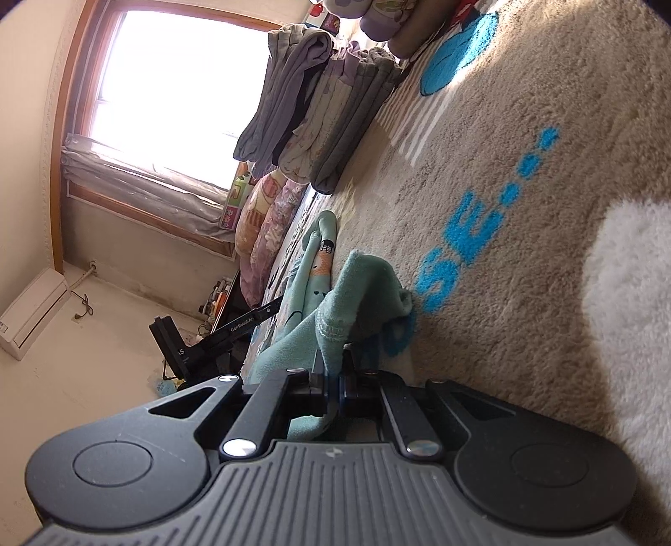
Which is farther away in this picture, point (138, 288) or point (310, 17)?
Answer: point (138, 288)
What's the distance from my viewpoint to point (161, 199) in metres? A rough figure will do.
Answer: 1.8
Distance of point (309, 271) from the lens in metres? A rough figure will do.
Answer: 0.3
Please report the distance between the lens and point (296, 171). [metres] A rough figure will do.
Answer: 0.5
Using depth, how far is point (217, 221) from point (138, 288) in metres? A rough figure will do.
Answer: 1.2
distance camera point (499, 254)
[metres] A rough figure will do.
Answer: 0.1
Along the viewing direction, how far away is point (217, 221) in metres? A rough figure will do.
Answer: 1.9
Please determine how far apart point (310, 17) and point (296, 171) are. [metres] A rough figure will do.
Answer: 1.4
